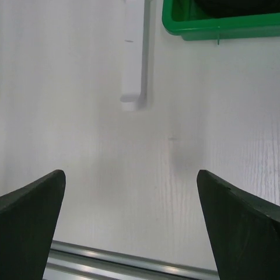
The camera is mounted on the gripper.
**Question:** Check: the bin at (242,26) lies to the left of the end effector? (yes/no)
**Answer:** no

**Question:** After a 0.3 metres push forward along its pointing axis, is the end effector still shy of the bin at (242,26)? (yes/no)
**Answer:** no

